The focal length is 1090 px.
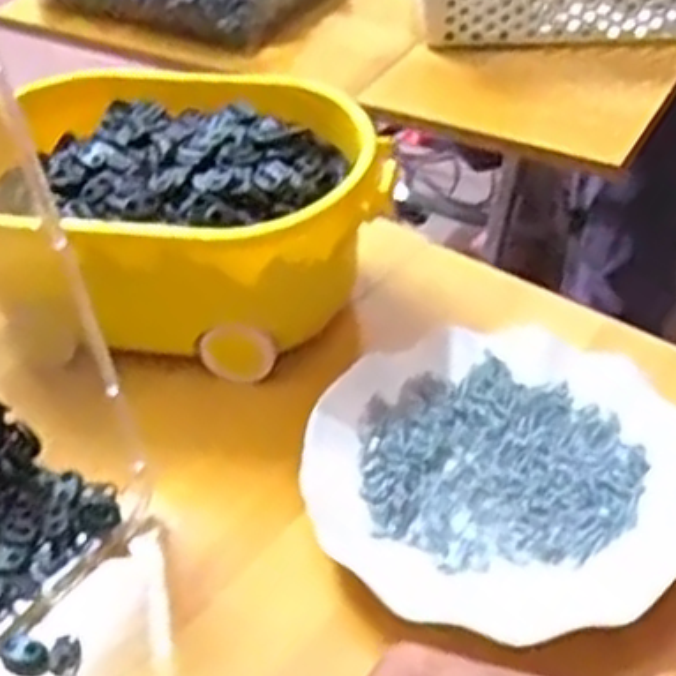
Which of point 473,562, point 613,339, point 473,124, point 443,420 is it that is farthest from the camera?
point 473,124

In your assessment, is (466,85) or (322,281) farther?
(466,85)

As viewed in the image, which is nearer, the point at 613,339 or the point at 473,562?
the point at 473,562

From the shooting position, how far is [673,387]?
1.995 feet

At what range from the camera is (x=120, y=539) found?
52.7 cm

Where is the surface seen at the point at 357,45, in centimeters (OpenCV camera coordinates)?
(1.6, -24.6, 90.2)

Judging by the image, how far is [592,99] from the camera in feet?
2.76

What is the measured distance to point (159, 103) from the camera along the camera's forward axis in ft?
2.17

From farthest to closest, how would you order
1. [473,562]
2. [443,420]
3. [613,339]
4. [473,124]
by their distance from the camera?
[473,124], [613,339], [443,420], [473,562]

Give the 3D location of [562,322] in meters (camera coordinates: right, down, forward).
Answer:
(0.131, -0.010, 0.639)

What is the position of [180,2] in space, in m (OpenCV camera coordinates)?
(-0.134, -0.286, 0.911)

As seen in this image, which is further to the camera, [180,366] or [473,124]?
[473,124]

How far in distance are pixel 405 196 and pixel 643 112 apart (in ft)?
2.21

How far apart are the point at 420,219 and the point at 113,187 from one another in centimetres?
98.1

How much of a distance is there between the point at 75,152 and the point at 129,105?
59 millimetres

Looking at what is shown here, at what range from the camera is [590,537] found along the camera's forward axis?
0.50 metres

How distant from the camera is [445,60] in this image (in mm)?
879

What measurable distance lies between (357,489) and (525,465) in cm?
8.5

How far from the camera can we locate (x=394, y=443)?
21.31 inches

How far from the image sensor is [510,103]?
2.728 ft

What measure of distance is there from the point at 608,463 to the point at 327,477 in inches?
5.35

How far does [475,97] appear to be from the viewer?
0.84 meters
